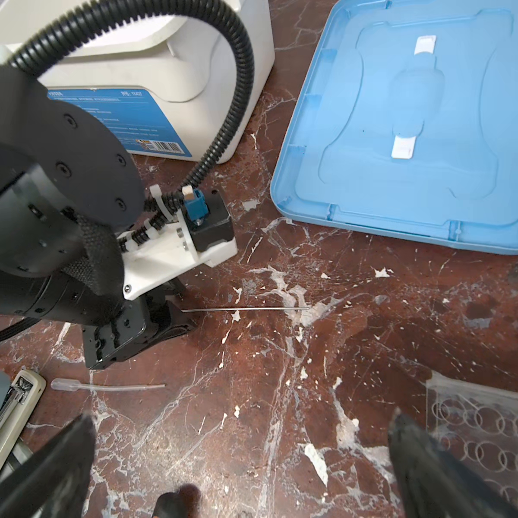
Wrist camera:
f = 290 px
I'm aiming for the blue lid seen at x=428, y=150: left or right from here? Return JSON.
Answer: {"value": "right"}
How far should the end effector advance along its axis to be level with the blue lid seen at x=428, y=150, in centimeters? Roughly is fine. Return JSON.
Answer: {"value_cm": 24}
